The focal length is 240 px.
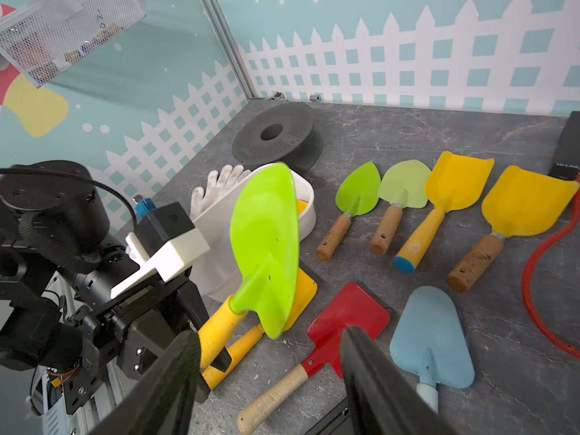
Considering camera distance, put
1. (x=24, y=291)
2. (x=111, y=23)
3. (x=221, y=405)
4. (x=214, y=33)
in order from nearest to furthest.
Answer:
1. (x=24, y=291)
2. (x=221, y=405)
3. (x=111, y=23)
4. (x=214, y=33)

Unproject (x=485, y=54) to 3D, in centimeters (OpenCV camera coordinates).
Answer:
(33.0, -25.9, 43.6)

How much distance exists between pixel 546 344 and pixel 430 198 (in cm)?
19.4

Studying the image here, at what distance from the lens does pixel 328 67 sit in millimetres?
627

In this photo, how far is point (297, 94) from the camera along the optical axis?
0.754 meters

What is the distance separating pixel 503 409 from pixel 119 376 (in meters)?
0.506

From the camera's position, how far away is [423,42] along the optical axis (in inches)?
18.61

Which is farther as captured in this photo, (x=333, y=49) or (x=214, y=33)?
(x=214, y=33)

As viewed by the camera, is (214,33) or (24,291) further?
(214,33)

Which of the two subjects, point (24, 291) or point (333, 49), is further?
point (333, 49)

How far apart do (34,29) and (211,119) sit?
469 millimetres

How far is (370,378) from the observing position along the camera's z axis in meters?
0.070

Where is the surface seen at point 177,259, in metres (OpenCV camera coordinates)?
(-0.081, 0.027, 0.168)

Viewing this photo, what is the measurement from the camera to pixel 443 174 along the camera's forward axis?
396 millimetres

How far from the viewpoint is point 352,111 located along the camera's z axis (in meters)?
0.597

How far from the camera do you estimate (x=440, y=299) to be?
29.6cm

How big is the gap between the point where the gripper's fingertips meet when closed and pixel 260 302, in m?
0.096

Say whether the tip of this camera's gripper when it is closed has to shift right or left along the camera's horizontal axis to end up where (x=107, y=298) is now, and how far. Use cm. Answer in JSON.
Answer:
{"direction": "left", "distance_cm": 15.7}

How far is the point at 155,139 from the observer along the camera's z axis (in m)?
0.697

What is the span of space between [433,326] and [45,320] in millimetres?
551

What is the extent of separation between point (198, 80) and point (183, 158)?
0.235 metres

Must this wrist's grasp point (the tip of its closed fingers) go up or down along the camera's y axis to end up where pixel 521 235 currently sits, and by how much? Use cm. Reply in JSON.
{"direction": "up", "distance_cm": 2.8}

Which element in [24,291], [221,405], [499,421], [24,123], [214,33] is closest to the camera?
[24,291]

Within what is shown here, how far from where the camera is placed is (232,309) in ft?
0.624

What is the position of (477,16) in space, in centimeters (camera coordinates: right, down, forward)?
(29.9, -30.0, 40.8)

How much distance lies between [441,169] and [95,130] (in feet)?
2.534

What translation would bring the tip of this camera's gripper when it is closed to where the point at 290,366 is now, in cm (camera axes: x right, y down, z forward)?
(0.7, 13.0, 22.3)
